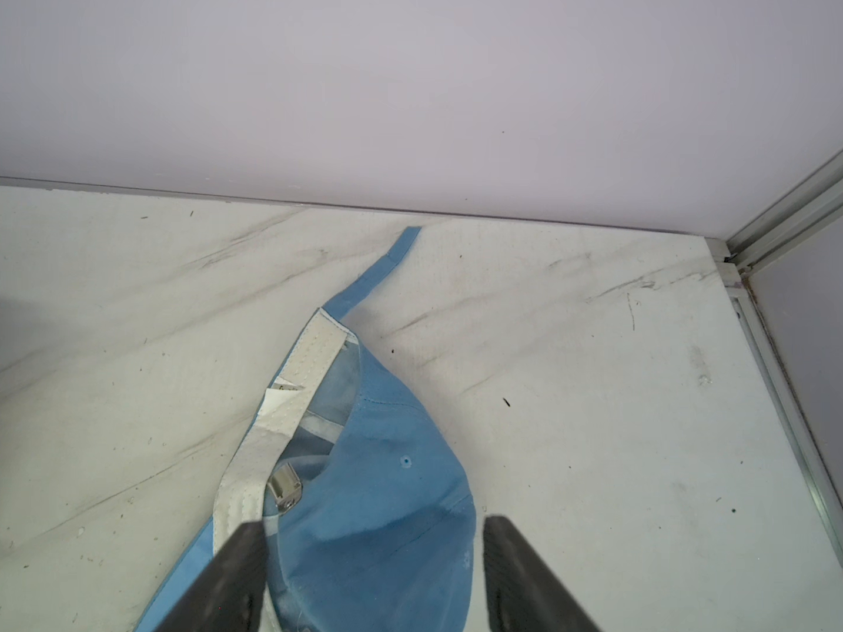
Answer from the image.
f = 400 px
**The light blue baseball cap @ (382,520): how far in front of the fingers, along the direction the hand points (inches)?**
3.7 inches

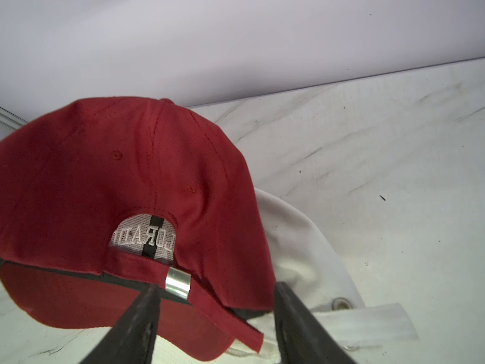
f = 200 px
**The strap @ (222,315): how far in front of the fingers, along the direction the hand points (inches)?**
0.9 inches

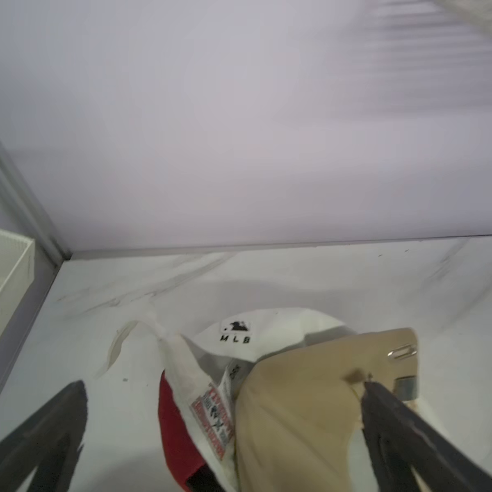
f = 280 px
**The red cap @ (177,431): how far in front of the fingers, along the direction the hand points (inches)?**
2.3 inches

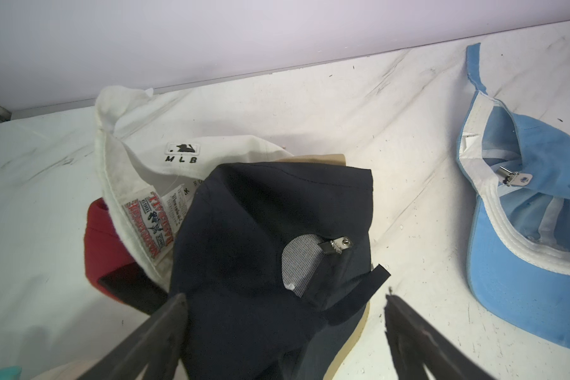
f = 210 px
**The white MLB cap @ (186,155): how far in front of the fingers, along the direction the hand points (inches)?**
5.2 inches

